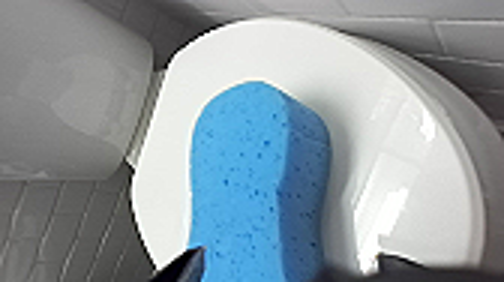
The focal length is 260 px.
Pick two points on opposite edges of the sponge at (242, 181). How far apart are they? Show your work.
True span ≈ 10.9 cm
Edge pixels: (192, 180), (324, 184)
Span in the image = √((324 - 192)² + (184 - 180)²) = 132 px
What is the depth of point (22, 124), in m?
0.439
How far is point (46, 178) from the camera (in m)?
0.546
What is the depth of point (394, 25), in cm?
27.1
